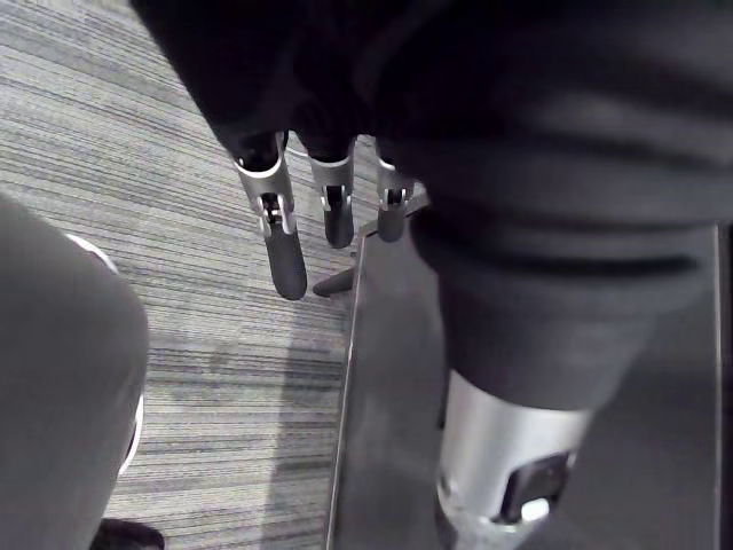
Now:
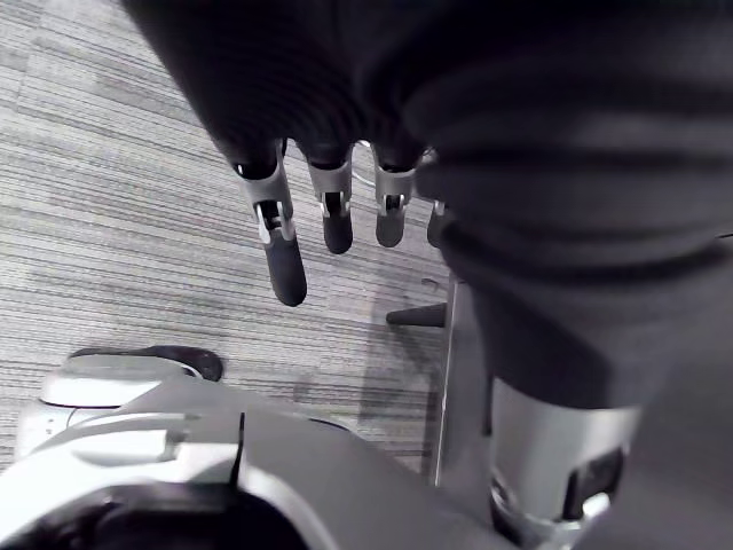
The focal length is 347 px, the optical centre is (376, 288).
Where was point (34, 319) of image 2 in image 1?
out of view
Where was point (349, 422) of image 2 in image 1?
[272, 393]
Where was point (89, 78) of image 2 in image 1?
out of view
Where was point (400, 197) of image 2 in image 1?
on the gripper
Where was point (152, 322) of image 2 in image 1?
hidden
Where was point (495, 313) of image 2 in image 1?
on the gripper
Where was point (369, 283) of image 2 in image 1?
hidden
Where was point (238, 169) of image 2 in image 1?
on the gripper
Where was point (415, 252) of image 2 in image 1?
hidden
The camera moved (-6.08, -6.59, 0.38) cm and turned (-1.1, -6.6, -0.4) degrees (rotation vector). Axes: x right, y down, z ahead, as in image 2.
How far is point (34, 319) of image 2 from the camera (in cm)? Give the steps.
Same point in image 1: out of view, so can't triangulate
Estimated depth ≈ 44.1 cm
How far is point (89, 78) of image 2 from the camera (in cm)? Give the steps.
Same point in image 1: out of view, so can't triangulate
Estimated depth ≈ 46.1 cm
